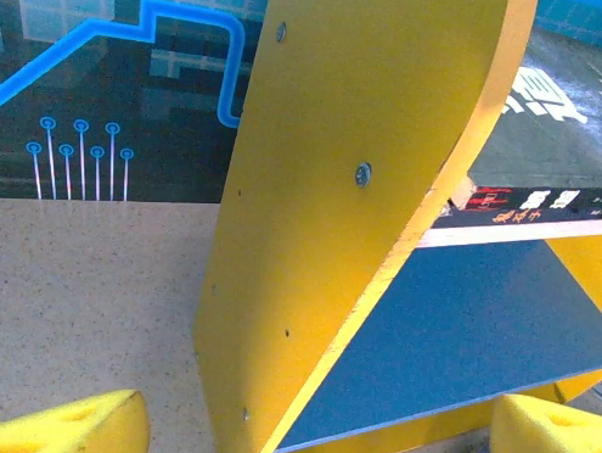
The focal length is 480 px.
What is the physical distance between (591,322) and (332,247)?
20.31 inches

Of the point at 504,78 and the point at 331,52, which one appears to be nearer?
the point at 504,78

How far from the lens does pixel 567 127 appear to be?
0.774 ft

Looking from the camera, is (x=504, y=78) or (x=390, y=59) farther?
(x=390, y=59)

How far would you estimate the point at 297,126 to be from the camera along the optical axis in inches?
10.81

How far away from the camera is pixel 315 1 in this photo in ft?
0.82

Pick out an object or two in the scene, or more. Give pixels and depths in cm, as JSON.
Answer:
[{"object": "wolf book", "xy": [579, 135], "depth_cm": 23.4}]

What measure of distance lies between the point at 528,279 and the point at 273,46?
48.0 centimetres

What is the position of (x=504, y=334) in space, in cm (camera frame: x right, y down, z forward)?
(23.4, 12.4, 53.3)

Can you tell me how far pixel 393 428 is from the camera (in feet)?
1.82

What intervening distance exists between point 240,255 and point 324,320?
0.489ft

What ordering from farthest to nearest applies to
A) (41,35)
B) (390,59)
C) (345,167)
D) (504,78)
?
(41,35)
(345,167)
(390,59)
(504,78)

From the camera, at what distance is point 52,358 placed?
1.674ft

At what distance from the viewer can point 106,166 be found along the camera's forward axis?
64.9 cm

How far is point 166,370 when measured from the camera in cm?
53.8

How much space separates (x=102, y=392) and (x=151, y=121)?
0.34 metres

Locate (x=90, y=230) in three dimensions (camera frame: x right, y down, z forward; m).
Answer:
(-0.284, 0.006, 0.643)

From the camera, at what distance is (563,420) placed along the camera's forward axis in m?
0.08
